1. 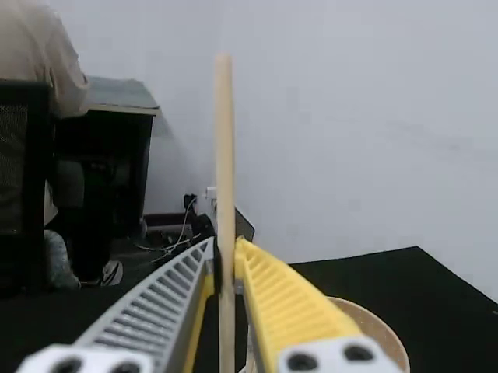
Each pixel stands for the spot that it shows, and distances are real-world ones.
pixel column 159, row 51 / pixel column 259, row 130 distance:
53.4 cm
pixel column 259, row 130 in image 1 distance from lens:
109.9 cm
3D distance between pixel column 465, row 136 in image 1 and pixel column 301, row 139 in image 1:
41.0 cm
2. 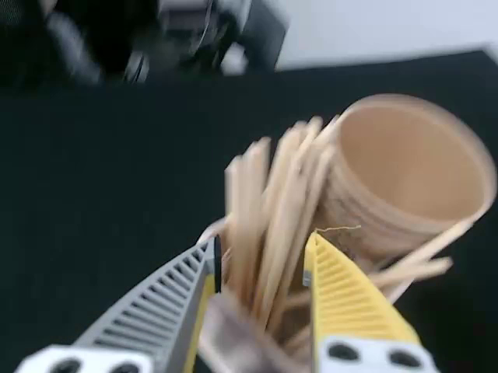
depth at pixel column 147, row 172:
35.6 cm
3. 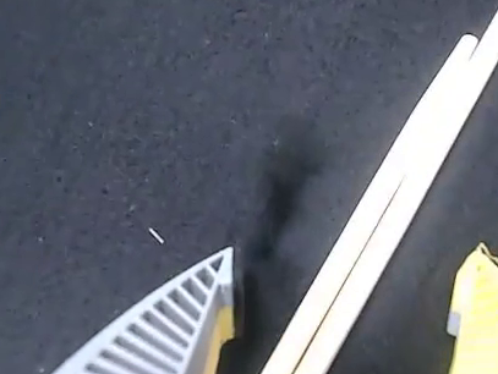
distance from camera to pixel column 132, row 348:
9.8 cm
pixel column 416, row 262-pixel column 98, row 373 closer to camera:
pixel column 98, row 373
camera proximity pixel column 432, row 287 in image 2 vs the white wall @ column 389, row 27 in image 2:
pixel column 432, row 287 in image 2
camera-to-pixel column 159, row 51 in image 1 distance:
132.2 cm
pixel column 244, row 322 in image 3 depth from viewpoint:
14.8 cm
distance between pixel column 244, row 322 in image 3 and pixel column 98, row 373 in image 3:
6.0 cm
